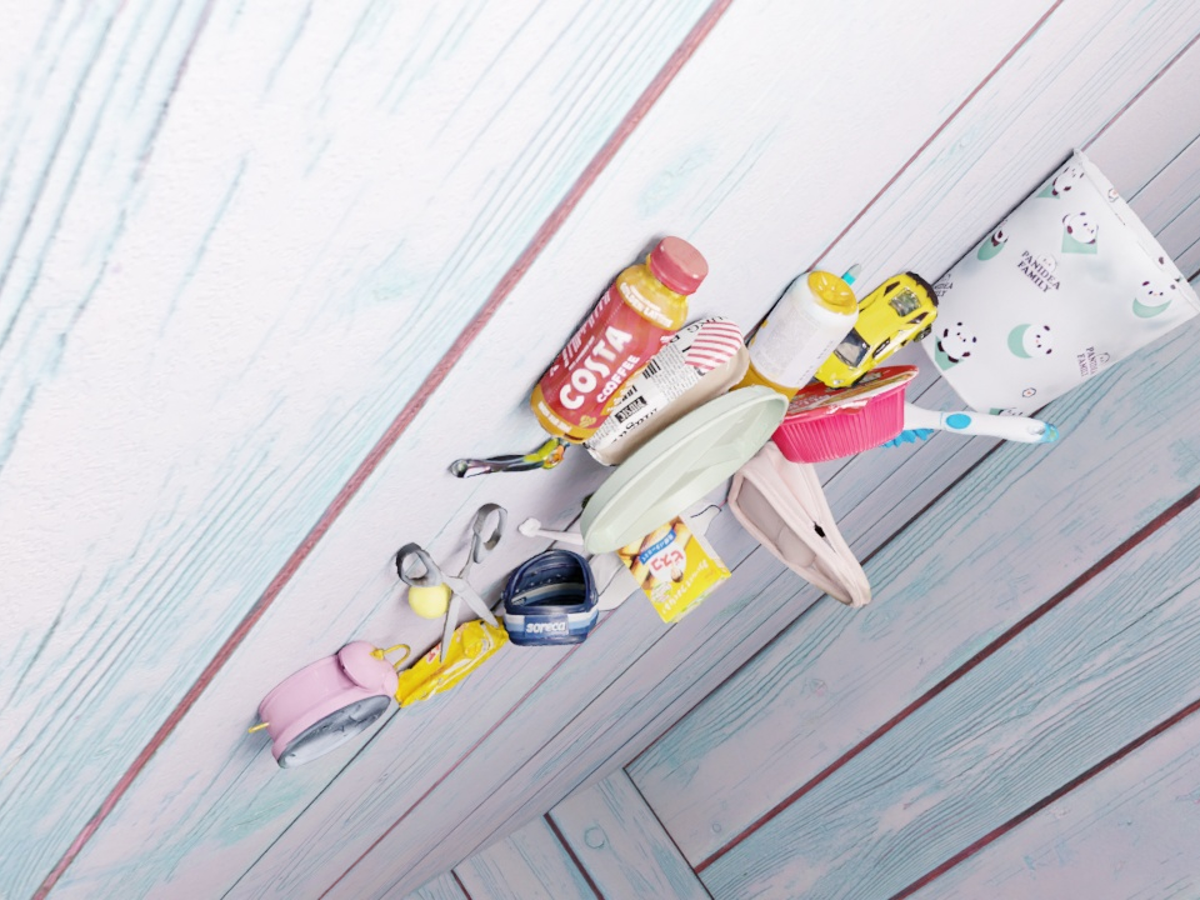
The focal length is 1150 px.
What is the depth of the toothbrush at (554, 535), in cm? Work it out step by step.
Opposite edges: (518, 526), (583, 539)
True span across the view ≈ 6.9 cm
Span in pixels = √((583 - 518)² + (539 - 526)²) = 66 px
Distance = focal length × true span / span in pixels = 1150 × 6.9 / 66 = 120.2 cm
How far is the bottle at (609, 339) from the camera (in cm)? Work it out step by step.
Opposite edges: (694, 246), (544, 429)
True span across the view ≈ 17.1 cm
Span in pixels = √((694 - 544)² + (429 - 246)²) = 237 px
Distance = focal length × true span / span in pixels = 1150 × 17.1 / 237 = 83.0 cm
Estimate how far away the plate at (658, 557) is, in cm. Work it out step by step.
Opposite edges: (601, 609), (720, 507)
True span across the view ≈ 19.3 cm
Span in pixels = √((720 - 601)² + (609 - 507)²) = 157 px
Distance = focal length × true span / span in pixels = 1150 × 19.3 / 157 = 141.4 cm
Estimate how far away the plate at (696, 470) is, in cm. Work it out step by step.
Opposite edges: (582, 542), (784, 396)
True span across the view ≈ 22.7 cm
Span in pixels = √((784 - 582)² + (542 - 396)²) = 249 px
Distance = focal length × true span / span in pixels = 1150 × 22.7 / 249 = 104.8 cm
